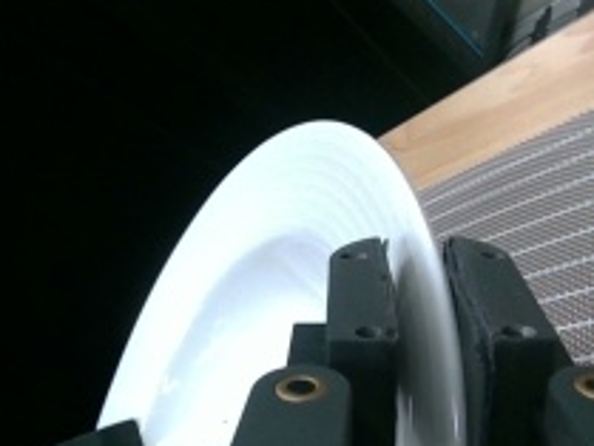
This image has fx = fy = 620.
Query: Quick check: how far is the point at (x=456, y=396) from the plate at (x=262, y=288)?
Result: 13.0 centimeters
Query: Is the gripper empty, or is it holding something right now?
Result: The gripper is holding the rim of a white dish between its fingers.
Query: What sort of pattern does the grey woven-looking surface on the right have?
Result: It has a woven texture with lighter stripes running across it.
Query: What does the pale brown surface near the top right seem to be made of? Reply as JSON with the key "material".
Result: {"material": "wood"}
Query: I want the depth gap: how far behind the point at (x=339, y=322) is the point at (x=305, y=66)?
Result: 132.3 centimeters
